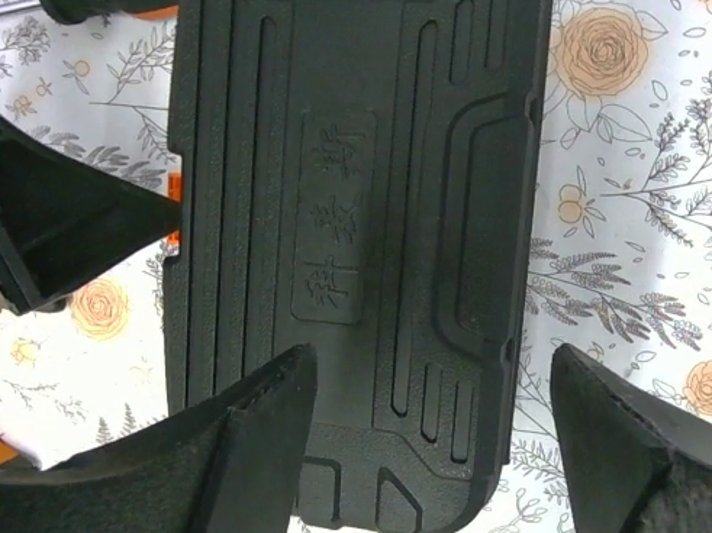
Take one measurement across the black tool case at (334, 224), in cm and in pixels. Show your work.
Physical size ≈ 13.2 cm
Opposite edges: (182, 212), (526, 240)
Apparent size = sqrt((526 - 182)^2 + (240 - 212)^2) = 345 px
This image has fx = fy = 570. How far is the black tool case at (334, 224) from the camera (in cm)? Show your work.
Depth = focal length * physical size / apparent size = 570 * 13.2 / 345 = 21.8 cm
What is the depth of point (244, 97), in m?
0.212
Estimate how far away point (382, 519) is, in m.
0.217
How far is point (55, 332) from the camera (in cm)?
31.5
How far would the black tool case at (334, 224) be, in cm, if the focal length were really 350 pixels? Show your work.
Depth = focal length * physical size / apparent size = 350 * 13.2 / 345 = 13.4 cm
